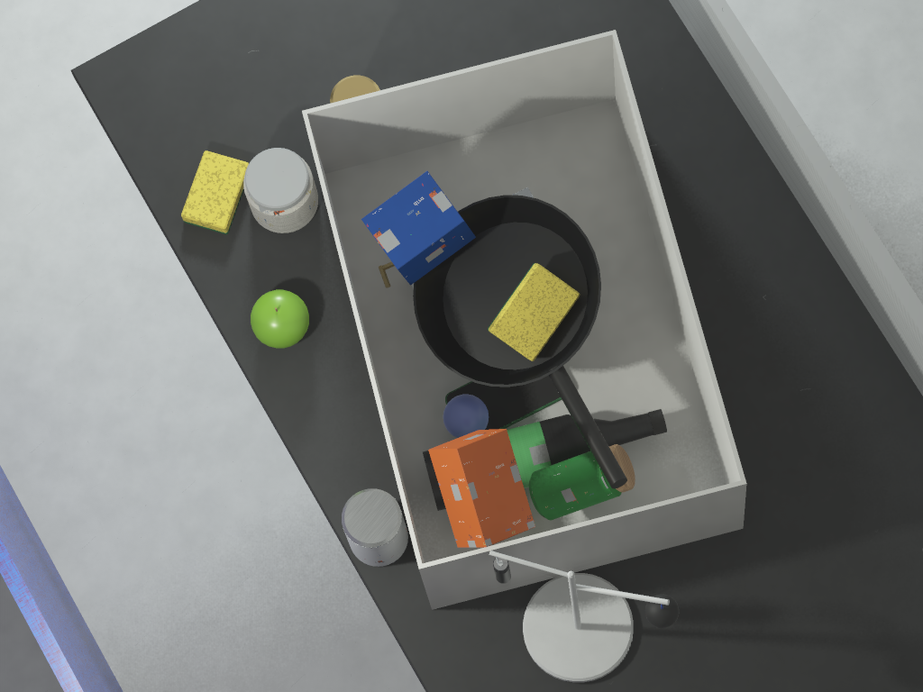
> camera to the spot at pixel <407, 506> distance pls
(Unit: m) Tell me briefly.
Looks like 3.97 m.
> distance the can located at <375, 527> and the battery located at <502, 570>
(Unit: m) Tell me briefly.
Looks like 0.24 m.
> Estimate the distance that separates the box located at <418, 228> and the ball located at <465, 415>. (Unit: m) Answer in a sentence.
My estimate is 0.24 m.
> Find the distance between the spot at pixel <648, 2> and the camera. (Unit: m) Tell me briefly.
4.36 m.
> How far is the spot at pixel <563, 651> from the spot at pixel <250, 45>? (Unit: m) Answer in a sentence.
My estimate is 0.91 m.
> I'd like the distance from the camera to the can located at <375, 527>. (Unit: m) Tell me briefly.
About 4.06 m.
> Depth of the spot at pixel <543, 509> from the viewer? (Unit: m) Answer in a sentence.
The spot at pixel <543, 509> sits about 4.07 m away.
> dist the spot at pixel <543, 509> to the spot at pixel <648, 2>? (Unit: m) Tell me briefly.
Estimated: 0.73 m.
